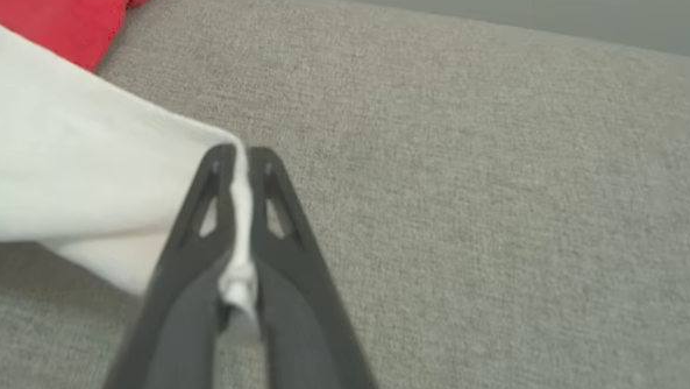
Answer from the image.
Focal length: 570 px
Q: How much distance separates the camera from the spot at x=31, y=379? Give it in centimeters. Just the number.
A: 14.5
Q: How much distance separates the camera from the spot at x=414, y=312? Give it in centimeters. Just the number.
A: 18.2
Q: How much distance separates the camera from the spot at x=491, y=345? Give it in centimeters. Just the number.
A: 18.3
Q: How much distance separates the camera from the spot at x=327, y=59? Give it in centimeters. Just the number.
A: 23.7
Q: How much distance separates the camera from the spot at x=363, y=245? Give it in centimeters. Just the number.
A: 19.0
